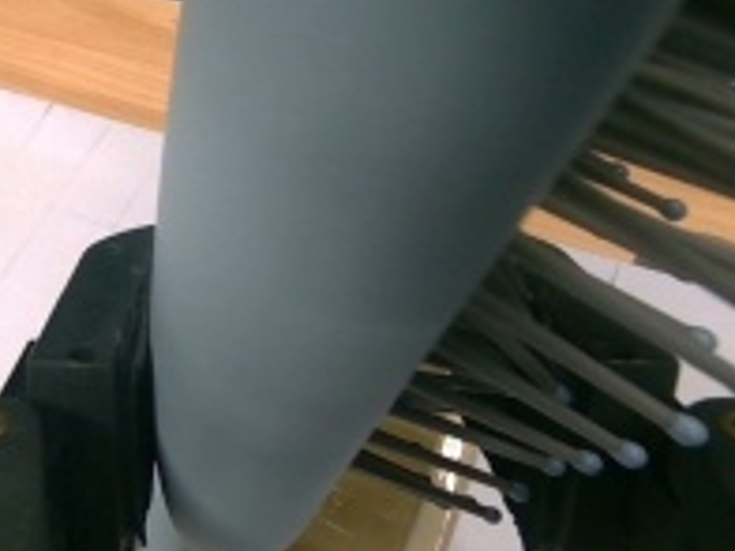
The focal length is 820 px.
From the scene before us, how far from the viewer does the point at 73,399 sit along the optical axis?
75mm

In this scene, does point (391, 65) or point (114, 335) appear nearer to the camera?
point (391, 65)

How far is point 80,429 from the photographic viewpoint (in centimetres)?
7.5

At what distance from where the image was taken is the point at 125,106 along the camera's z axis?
0.370m

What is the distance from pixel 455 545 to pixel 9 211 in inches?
8.33

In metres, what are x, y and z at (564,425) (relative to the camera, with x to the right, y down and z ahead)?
(0.019, 0.015, 0.083)

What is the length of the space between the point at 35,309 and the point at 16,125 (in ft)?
0.323

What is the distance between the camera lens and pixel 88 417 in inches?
2.94

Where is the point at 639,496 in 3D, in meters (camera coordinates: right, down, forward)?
(0.025, 0.021, 0.082)

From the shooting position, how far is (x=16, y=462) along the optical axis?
0.064 meters

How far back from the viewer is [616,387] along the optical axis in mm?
78

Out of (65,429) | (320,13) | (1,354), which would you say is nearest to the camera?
(320,13)

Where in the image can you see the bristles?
(616, 316)

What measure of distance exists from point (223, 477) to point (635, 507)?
1.58 inches

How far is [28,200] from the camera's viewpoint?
0.318 m

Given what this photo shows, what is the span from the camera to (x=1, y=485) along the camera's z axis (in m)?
0.062
